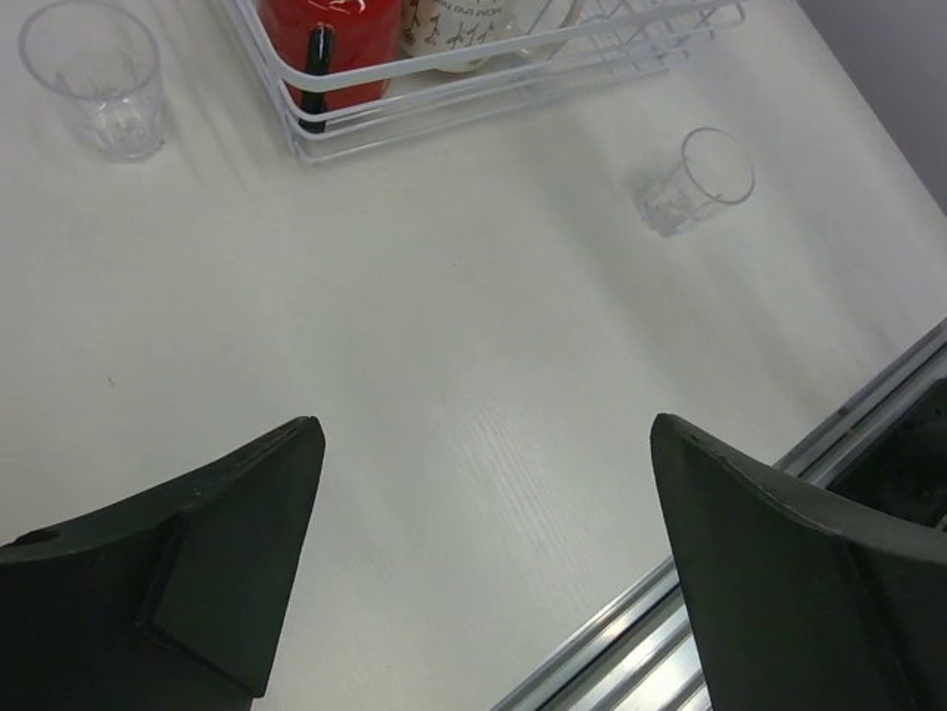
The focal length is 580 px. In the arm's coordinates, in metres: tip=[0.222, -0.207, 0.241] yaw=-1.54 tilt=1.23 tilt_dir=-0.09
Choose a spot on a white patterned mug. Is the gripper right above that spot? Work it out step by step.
White patterned mug: pixel (435, 25)
Where the gripper would land: (376, 506)
Error right in the picture ≈ 0.012 m
Error up in the picture ≈ 0.312 m
Picture right, in the arm's axes = (cos(yaw), sin(yaw)) = (cos(-1.54), sin(-1.54)) = (0.031, -1.000)
Picture up, in the arm's axes = (-sin(yaw), cos(yaw)) = (1.000, 0.031)
Move = error right · picture right + error up · picture up = 0.012 · (0.031, -1.000) + 0.312 · (1.000, 0.031) = (0.312, -0.002) m
New position = tip + move = (0.222, -0.207) + (0.312, -0.002) = (0.534, -0.209) m
Length of the move = √(0.312² + (-0.002)²) = 0.312 m
Lined up (within 0.02 m)? 0.312 ≥ 0.02, so no
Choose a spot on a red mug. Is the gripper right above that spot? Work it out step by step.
Red mug: pixel (320, 36)
Where the gripper would land: (376, 506)
Error right in the picture ≈ -0.060 m
Error up in the picture ≈ 0.244 m
Picture right, in the arm's axes = (cos(yaw), sin(yaw)) = (cos(-1.54), sin(-1.54)) = (0.031, -1.000)
Picture up, in the arm's axes = (-sin(yaw), cos(yaw)) = (1.000, 0.031)
Move = error right · picture right + error up · picture up = -0.060 · (0.031, -1.000) + 0.244 · (1.000, 0.031) = (0.242, 0.068) m
New position = tip + move = (0.222, -0.207) + (0.242, 0.068) = (0.464, -0.139) m
Length of the move = √(0.242² + 0.068²) = 0.251 m
Lined up (within 0.02 m)? 0.251 ≥ 0.02, so no
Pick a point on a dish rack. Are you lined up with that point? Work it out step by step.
Dish rack: pixel (577, 67)
Where the gripper would land: (376, 506)
Error right in the picture ≈ 0.148 m
Error up in the picture ≈ 0.371 m
Picture right, in the arm's axes = (cos(yaw), sin(yaw)) = (cos(-1.54), sin(-1.54)) = (0.031, -1.000)
Picture up, in the arm's axes = (-sin(yaw), cos(yaw)) = (1.000, 0.031)
Move = error right · picture right + error up · picture up = 0.148 · (0.031, -1.000) + 0.371 · (1.000, 0.031) = (0.376, -0.136) m
New position = tip + move = (0.222, -0.207) + (0.376, -0.136) = (0.598, -0.343) m
Length of the move = √(0.376² + (-0.136)²) = 0.400 m
Lined up (within 0.02 m)? 0.400 ≥ 0.02, so no
